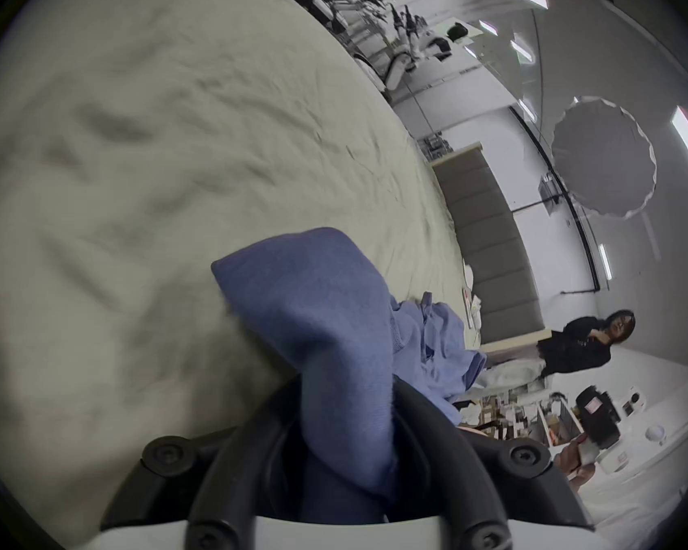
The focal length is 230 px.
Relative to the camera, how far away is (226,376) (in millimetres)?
96

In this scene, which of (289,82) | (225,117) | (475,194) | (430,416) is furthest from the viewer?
(475,194)

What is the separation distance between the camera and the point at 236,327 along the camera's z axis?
10.8 cm

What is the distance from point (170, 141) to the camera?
8.9 cm

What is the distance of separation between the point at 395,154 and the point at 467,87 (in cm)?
314.2

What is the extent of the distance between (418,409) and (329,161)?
0.24 m

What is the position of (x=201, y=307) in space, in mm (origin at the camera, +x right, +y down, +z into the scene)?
(-67, 16, 95)

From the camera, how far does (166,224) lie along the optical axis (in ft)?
0.29

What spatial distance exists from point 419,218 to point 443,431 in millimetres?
514

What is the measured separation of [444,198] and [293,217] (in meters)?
1.33

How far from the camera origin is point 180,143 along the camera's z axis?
95 millimetres

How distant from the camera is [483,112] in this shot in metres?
2.00

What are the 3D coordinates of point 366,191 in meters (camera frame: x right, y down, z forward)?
(0.030, -0.111, 0.291)

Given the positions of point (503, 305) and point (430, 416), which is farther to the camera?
point (503, 305)

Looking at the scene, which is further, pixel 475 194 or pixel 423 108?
pixel 423 108

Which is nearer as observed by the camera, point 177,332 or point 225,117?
point 177,332

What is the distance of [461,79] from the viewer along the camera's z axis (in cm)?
220.4

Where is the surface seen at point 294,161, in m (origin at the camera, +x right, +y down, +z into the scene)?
(-0.043, -0.098, 0.181)

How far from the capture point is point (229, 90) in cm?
13.0

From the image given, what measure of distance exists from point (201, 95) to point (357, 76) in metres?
0.69

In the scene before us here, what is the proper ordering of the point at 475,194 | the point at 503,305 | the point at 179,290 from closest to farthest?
the point at 179,290, the point at 503,305, the point at 475,194

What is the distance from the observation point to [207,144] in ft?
0.36

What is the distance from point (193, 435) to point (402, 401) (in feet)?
0.30
